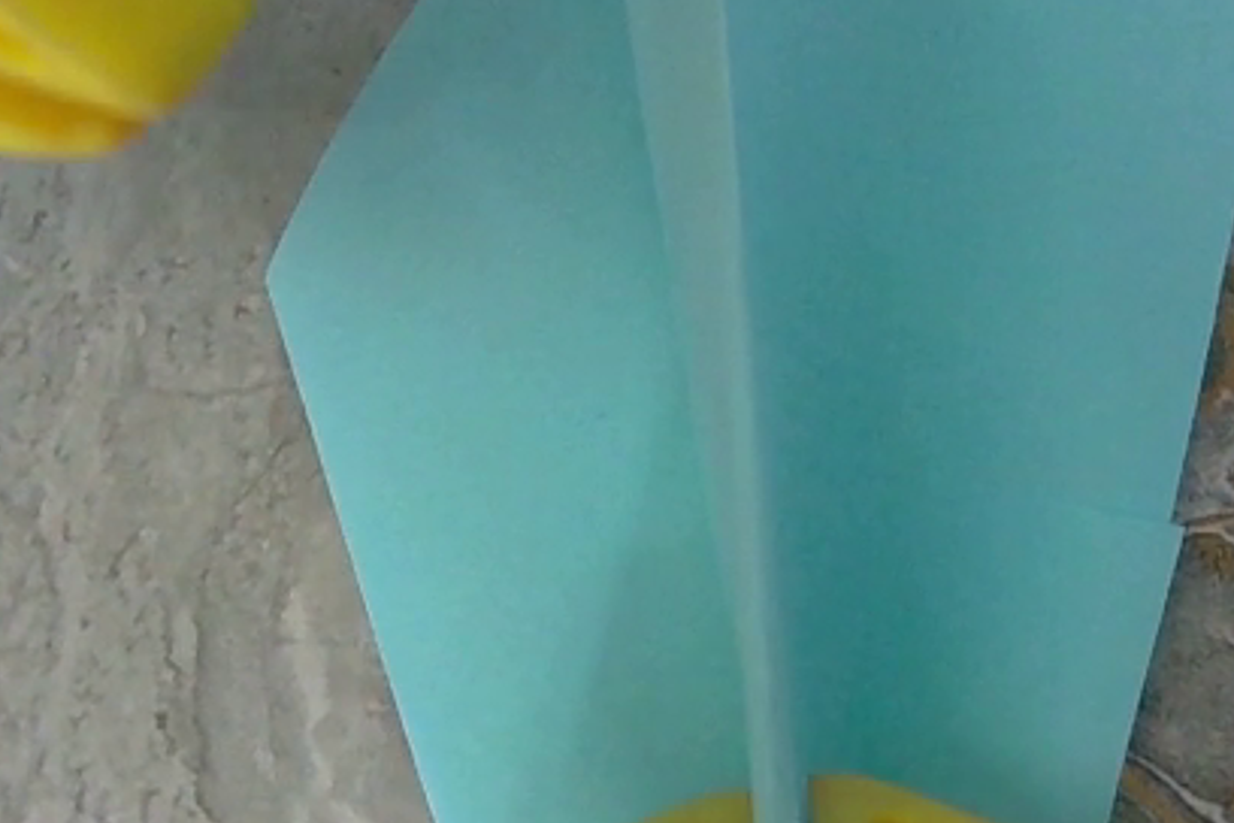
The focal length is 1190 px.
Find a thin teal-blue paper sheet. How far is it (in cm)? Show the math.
Location: (748, 273)
Opposite edges: (311, 187), (1202, 358)
Size in the image = √((1202 − 311)² + (358 − 187)²) = 907 px
Actual size ≈ 9.8 cm
Depth = focal length × actual size ÷ size in the image = 1190 × 9.8 ÷ 907 = 12.9 cm
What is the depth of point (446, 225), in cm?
12.9
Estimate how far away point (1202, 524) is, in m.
0.105
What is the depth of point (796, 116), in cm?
12.8
